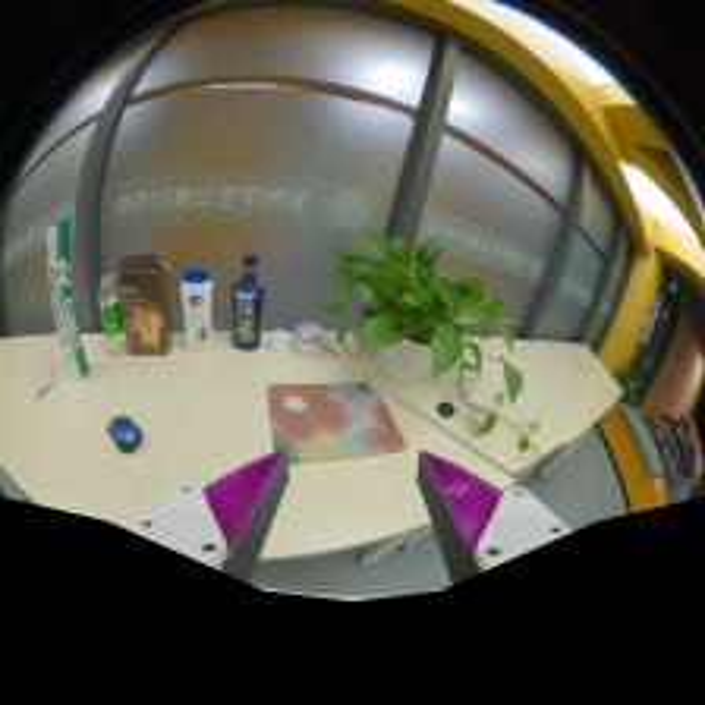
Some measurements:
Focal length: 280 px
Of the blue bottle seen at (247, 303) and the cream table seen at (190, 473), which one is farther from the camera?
the blue bottle
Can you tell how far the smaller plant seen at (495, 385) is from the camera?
approximately 31 inches
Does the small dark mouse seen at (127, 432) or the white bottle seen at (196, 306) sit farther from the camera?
the white bottle
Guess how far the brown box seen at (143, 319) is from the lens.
approximately 20 inches
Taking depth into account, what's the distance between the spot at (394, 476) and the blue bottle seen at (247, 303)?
approximately 19 inches
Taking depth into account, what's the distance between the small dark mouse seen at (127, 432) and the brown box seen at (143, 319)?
approximately 11 inches
